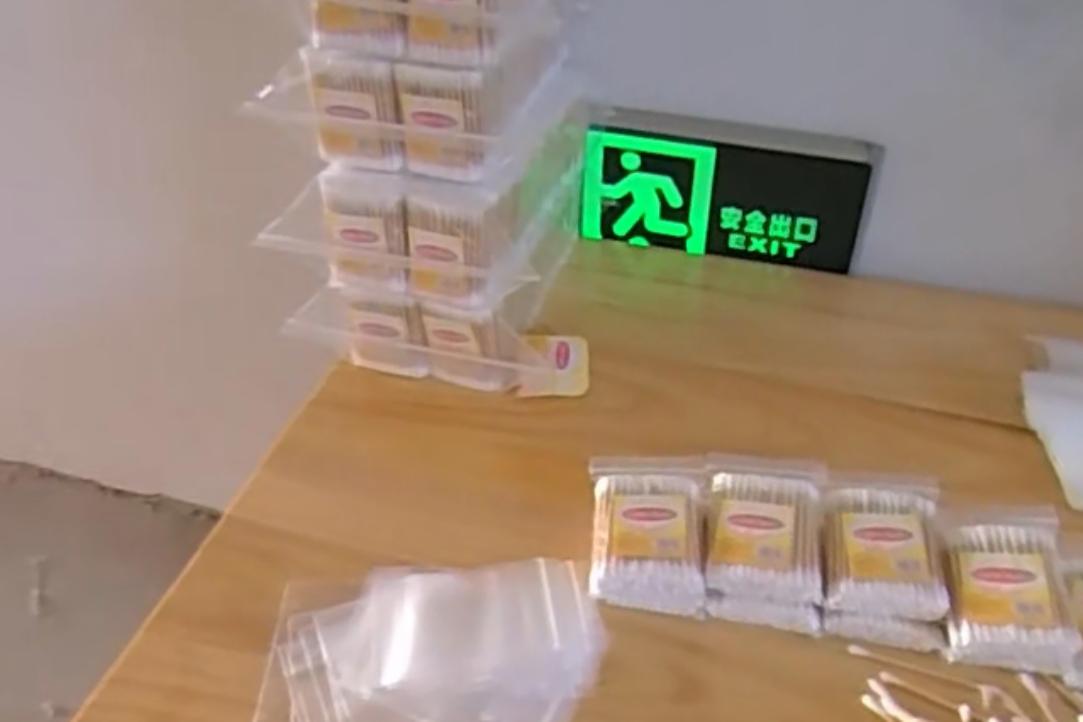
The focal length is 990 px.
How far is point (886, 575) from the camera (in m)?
0.51
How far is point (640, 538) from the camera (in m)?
0.53
